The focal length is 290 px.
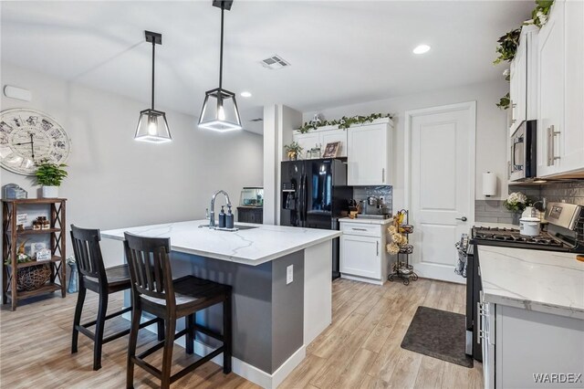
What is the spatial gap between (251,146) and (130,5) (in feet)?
15.0

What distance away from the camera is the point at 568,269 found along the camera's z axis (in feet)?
4.62

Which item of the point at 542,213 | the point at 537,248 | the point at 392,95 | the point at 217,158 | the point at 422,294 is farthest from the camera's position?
the point at 217,158

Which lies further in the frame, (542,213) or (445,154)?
(445,154)

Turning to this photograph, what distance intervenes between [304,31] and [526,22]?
1578mm

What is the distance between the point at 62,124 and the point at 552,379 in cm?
481

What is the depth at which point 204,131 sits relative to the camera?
5461 mm

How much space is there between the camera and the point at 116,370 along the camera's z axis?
6.73 ft

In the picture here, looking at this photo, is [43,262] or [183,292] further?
[43,262]

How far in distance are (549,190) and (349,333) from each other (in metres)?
2.42

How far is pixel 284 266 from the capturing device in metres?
1.98

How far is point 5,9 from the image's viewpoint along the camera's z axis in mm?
2209

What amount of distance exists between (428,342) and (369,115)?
3220 millimetres

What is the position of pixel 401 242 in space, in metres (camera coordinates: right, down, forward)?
(1.49, 0.65, 3.91)

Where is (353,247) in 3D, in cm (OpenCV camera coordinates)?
(87, 75, 407)

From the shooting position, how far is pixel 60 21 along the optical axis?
7.76ft

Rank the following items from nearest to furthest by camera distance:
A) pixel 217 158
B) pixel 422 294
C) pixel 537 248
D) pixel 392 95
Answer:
1. pixel 537 248
2. pixel 422 294
3. pixel 392 95
4. pixel 217 158

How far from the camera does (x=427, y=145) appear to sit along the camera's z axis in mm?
4074

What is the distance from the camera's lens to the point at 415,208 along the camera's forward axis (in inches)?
164

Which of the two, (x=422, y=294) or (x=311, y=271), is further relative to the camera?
(x=422, y=294)

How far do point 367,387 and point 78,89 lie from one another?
15.0ft

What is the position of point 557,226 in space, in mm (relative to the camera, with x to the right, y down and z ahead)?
(2020, 240, 2182)

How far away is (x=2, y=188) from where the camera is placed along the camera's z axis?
3115 millimetres
